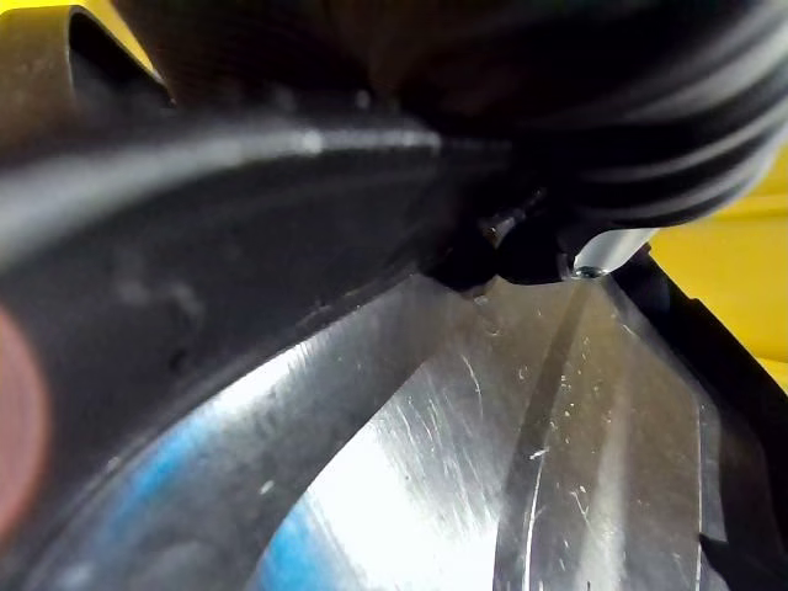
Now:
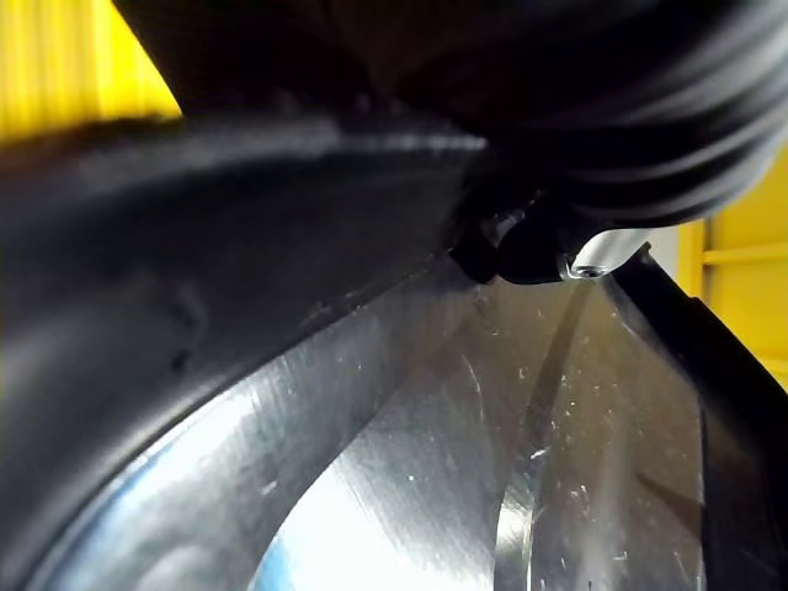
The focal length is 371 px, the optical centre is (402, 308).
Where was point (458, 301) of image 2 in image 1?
moved
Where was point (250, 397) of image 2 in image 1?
moved
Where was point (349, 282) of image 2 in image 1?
on the gripper
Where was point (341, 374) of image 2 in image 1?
moved
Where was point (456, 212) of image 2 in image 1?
on the gripper
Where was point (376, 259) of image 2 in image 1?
on the gripper
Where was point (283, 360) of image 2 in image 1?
moved
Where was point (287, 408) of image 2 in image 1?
moved
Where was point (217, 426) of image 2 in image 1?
moved
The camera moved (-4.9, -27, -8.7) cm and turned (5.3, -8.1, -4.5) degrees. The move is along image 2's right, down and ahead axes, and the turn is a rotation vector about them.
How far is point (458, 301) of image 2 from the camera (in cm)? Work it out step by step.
In image 1: it moved, so can't triangulate
Depth ≈ 9.7 cm
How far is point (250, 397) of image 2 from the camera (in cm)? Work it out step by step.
In image 1: it moved, so can't triangulate
Depth ≈ 6.4 cm
